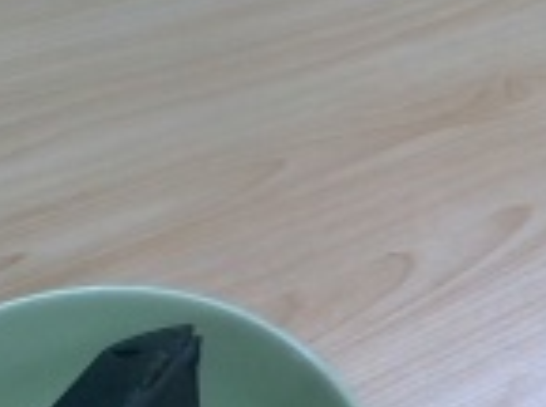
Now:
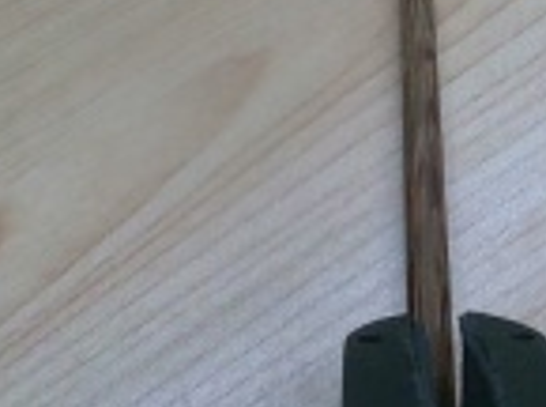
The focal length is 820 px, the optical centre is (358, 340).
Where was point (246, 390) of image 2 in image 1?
[532, 340]
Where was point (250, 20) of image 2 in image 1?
[520, 192]
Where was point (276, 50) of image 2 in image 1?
[534, 206]
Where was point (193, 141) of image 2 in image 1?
[498, 239]
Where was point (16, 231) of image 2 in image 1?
[418, 265]
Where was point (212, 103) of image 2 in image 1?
[505, 224]
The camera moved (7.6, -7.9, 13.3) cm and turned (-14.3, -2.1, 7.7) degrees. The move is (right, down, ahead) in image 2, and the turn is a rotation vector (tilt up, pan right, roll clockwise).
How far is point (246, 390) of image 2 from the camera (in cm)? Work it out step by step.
Same point in image 1: (532, 340)
Lens distortion: small
Corrected for the turn = (532, 340) rotated by (14.3, 2.1, -7.7) degrees = (555, 104)
Disparity in x = 555 − 246 = 309 px
Pixels from centre = 555 − 358 = 197 px
Depth = (focal length × move right − pixels from centre × move ahead) ÷ disparity = (820 × 7.6 − 197 × 13.3) ÷ 309 = (6232 − 2620.1) ÷ 309 = 3611.9 ÷ 309 = 11.7 cm
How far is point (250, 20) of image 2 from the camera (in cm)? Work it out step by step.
Same point in image 1: (520, 192)
Lens distortion: small
Corrected for the turn = (520, 192) rotated by (14.3, 2.1, -7.7) degrees = (529, -61)
Disparity in x = 529 − 250 = 279 px
Pixels from centre = 529 − 358 = 171 px
Depth = (focal length × move right − pixels from centre × move ahead) ÷ disparity = (820 × 7.6 − 171 × 13.3) ÷ 279 = (6232 − 2274.3) ÷ 279 = 3957.7 ÷ 279 = 14.2 cm
